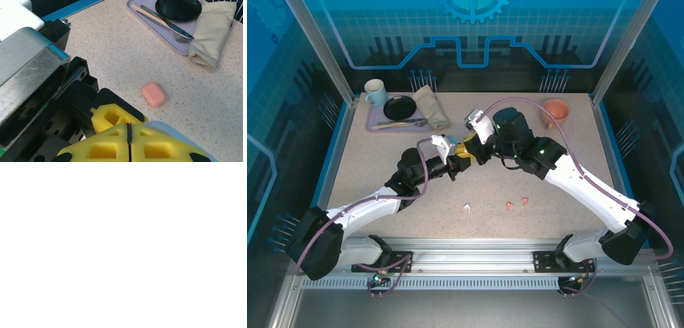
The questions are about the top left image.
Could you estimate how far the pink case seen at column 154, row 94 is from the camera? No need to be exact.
424 mm.
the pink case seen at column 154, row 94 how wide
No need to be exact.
47 mm.
